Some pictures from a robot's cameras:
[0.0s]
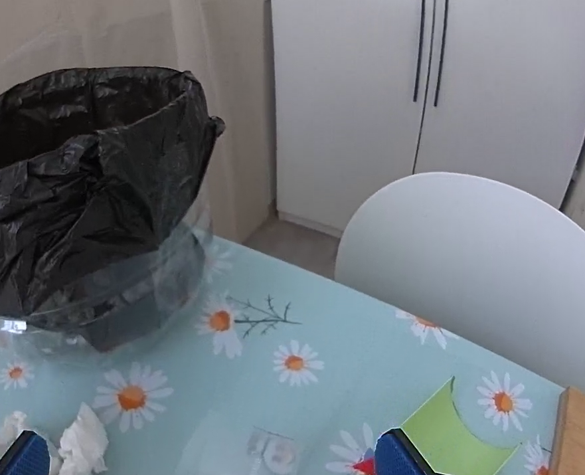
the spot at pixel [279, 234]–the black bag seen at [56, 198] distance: 143.6 centimeters
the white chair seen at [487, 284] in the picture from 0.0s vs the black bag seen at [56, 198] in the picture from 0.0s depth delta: 23.6 centimeters
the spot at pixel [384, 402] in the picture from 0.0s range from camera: 28.3 centimeters
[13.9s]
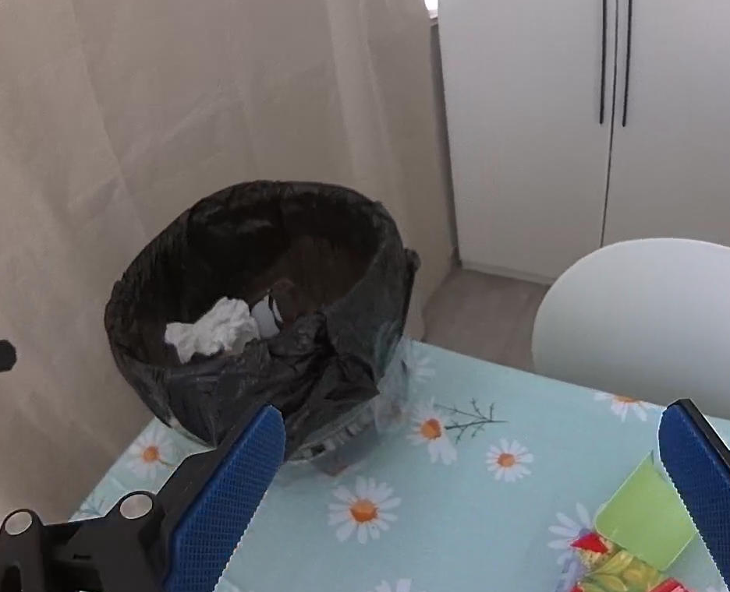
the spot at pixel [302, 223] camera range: 46.4 centimeters
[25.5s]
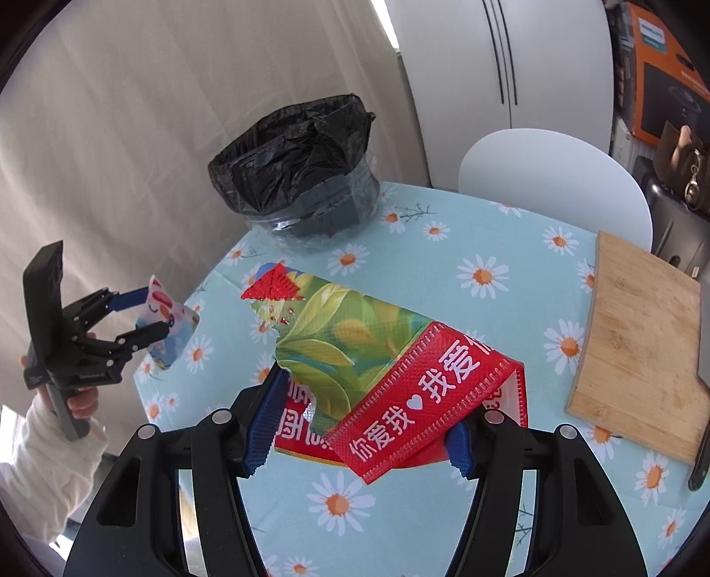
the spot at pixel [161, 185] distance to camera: 49.6 centimeters
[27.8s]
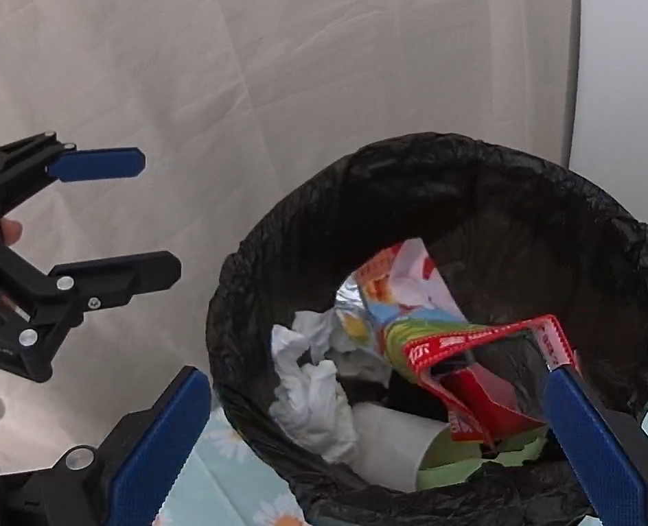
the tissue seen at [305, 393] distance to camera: 22.8 centimeters
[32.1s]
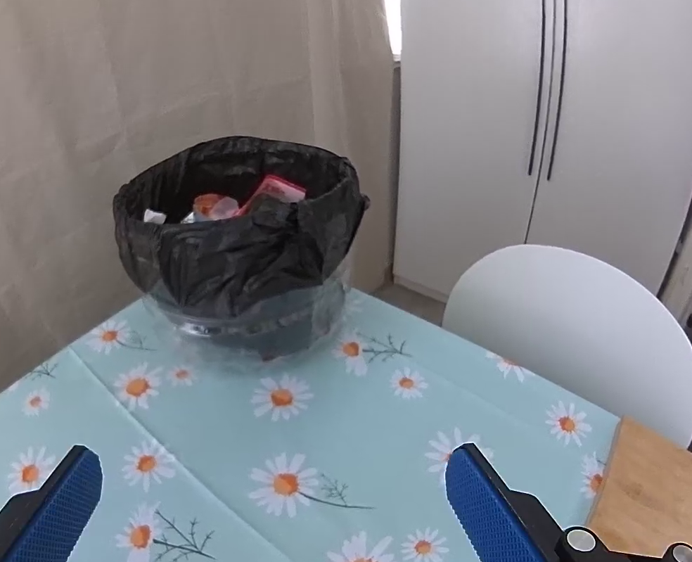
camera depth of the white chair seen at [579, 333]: 50.2 centimeters
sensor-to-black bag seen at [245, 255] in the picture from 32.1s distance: 32.0 centimeters
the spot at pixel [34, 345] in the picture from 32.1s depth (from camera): 60.1 centimeters
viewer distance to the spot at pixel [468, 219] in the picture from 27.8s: 30.8 centimeters
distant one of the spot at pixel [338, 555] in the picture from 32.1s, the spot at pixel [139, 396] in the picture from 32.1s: the spot at pixel [139, 396] in the picture from 32.1s
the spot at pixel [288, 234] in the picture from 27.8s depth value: 27.3 centimeters
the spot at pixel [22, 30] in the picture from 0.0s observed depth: 50.6 centimeters
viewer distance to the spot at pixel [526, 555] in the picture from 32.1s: 6.8 centimeters
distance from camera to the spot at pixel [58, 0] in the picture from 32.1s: 45.2 centimeters
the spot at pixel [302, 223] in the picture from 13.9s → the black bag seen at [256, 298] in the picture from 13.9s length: 10.1 centimeters
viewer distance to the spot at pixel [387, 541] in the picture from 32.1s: 29.7 centimeters
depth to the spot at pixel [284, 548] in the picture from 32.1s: 28.8 centimeters
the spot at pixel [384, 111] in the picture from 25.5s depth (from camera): 100.1 centimeters
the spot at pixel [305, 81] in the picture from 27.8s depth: 51.5 centimeters
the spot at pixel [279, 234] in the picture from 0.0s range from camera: 160.9 centimeters
